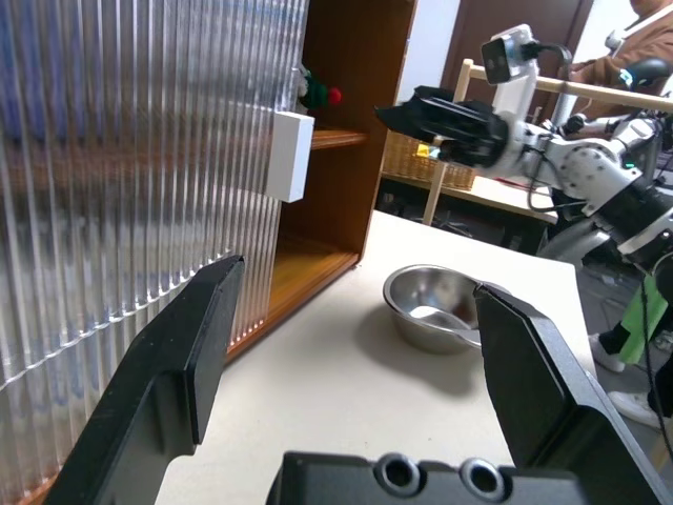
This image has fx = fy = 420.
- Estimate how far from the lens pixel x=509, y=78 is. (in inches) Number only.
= 14.8
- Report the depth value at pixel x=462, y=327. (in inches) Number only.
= 17.6
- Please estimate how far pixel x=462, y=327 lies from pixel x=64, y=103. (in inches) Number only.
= 15.9
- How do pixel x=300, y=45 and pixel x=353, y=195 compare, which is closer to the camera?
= pixel x=300, y=45
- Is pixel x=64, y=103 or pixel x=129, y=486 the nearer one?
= pixel x=129, y=486
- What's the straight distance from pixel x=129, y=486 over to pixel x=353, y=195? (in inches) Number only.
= 18.6
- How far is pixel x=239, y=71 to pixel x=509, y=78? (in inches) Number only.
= 10.4
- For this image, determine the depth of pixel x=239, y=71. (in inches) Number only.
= 9.0
